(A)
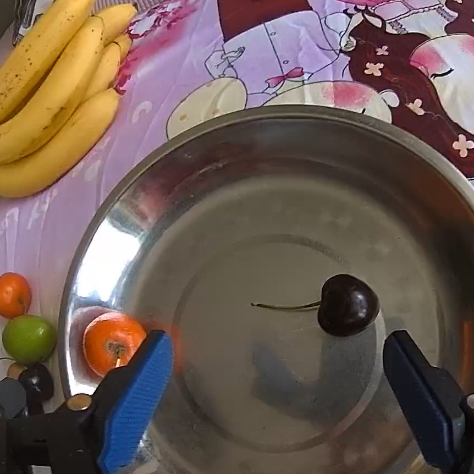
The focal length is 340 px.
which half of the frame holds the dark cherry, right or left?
right
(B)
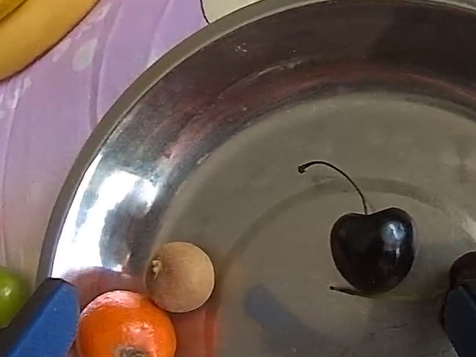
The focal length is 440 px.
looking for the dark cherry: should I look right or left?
right
